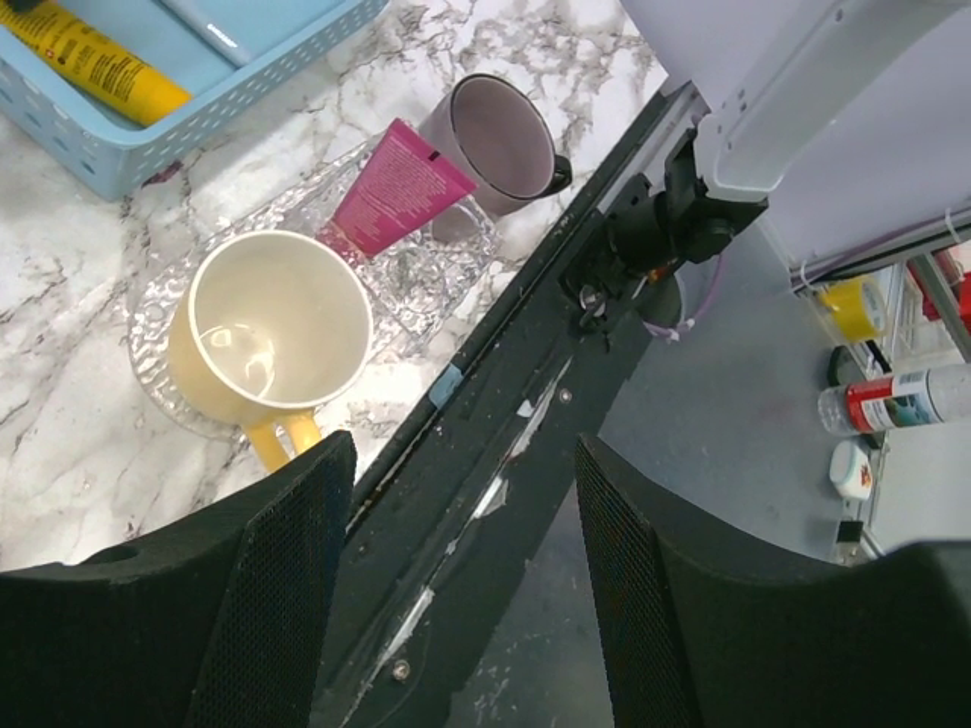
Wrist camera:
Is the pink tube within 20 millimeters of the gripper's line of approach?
No.
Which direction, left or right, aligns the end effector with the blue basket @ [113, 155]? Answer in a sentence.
To grasp the blue basket, the jaws have to slide left.
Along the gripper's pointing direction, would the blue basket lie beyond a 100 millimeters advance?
Yes.
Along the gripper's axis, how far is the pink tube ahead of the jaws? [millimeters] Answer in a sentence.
The fingertips would draw even with the pink tube after a forward move of 167 millimeters.
